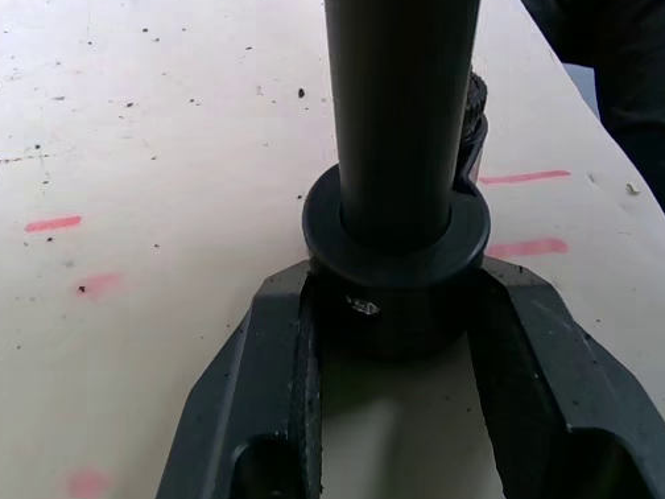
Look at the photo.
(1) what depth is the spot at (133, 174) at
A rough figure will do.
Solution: 5 in
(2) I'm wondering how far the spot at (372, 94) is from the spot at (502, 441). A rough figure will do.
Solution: 2 in
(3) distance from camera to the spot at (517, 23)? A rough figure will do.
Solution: 7 in
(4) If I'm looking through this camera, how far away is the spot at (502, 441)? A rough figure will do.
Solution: 3 in
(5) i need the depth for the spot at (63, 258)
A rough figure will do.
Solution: 5 in
